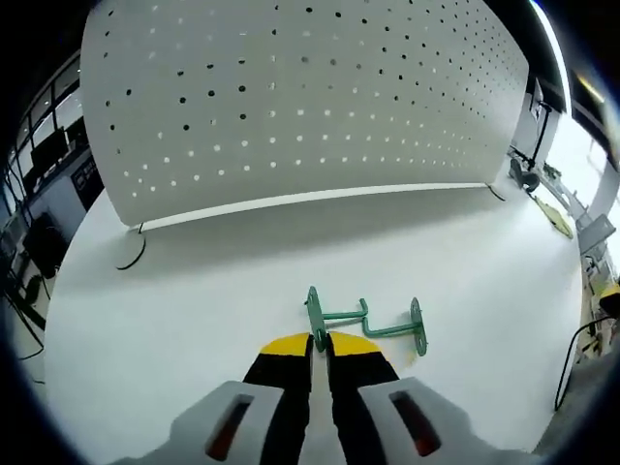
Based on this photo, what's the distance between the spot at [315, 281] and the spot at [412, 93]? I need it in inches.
8.8 in
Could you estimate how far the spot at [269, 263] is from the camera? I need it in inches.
6.6 in
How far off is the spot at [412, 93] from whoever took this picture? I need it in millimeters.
167 mm
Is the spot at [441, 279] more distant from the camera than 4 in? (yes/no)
yes
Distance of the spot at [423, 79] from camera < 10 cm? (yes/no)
no
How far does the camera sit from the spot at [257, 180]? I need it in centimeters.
19.6 cm
